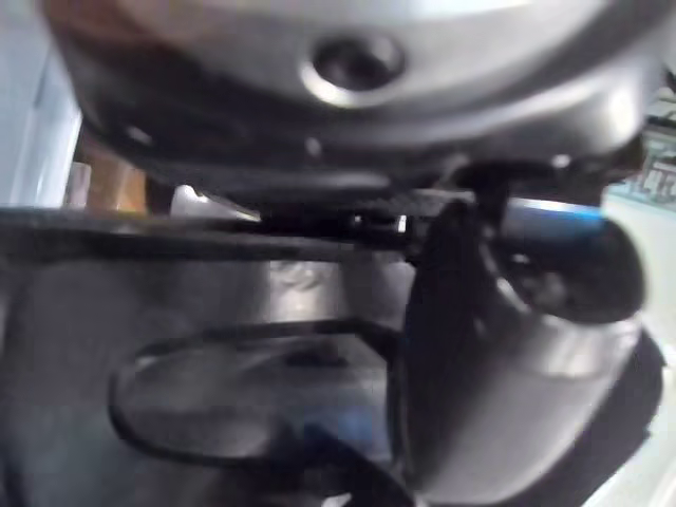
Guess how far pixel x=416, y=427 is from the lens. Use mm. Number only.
64
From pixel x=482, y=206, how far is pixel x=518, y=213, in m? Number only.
0.006
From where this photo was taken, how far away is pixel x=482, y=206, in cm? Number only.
5.3
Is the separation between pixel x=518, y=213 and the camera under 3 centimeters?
no
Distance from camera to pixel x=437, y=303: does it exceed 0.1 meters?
no
